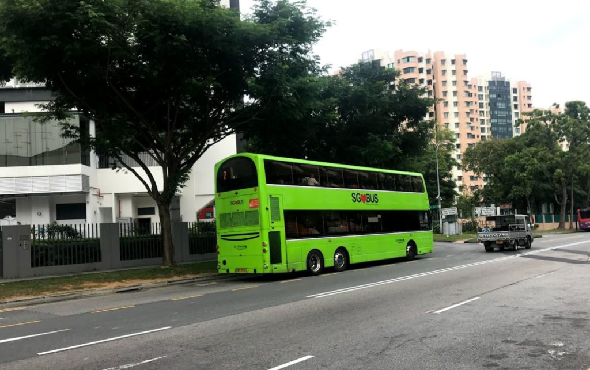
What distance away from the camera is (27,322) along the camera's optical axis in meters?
9.62

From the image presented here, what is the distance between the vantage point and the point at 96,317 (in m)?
9.70

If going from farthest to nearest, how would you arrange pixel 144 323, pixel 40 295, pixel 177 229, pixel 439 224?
1. pixel 439 224
2. pixel 177 229
3. pixel 40 295
4. pixel 144 323

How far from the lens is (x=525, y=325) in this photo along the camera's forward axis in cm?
744

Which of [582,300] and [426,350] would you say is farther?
[582,300]

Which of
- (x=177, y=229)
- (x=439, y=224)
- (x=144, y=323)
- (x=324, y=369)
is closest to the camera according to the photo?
(x=324, y=369)

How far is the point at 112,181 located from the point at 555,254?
1141 inches

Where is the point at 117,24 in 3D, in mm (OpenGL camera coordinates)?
(-5367, 4854, -13484)

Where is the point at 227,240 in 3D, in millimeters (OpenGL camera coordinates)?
(-2490, -2034, -16422)

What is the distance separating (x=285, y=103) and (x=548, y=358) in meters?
12.5

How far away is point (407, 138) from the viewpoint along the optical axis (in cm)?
2588

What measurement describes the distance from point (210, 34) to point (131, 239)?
1106 centimetres

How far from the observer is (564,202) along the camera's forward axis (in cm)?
5553

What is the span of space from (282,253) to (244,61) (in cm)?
713

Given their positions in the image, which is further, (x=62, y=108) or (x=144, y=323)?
(x=62, y=108)

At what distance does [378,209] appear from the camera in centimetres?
2006

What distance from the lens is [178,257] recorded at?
2269cm

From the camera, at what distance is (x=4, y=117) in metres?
29.9

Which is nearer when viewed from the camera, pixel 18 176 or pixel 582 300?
pixel 582 300

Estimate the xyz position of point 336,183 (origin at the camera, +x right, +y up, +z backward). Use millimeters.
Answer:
(1681, 70, -17969)

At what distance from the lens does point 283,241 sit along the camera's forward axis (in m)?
15.6

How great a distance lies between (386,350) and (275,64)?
12.2 m

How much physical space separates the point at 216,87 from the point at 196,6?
4192 mm
